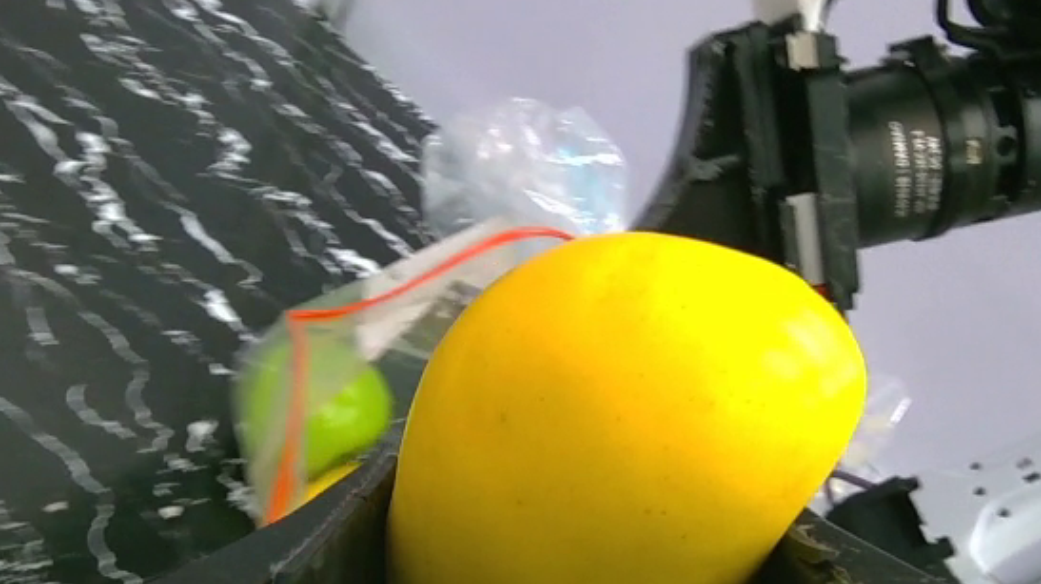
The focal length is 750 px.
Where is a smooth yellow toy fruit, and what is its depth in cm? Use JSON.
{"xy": [636, 409], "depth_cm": 9.2}
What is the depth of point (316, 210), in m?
0.593
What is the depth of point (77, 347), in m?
0.405
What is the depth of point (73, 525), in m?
0.347
